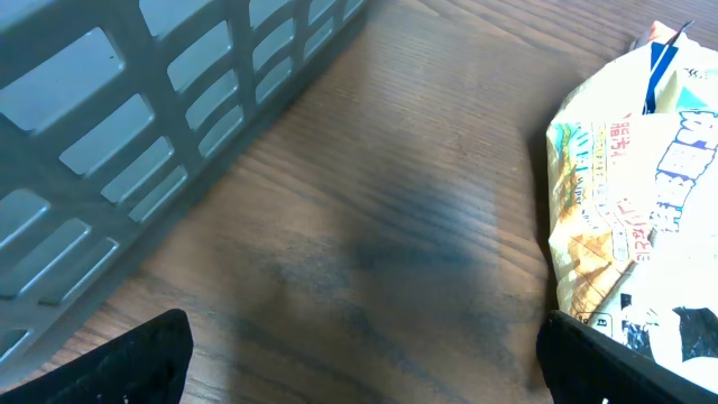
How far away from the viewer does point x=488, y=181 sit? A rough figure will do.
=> 220 mm.
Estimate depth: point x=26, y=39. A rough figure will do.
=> 72 mm.
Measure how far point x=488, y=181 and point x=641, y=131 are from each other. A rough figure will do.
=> 78 mm.
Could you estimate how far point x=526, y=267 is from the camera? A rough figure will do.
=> 200 mm.
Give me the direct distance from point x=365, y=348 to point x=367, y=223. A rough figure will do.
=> 64 mm.
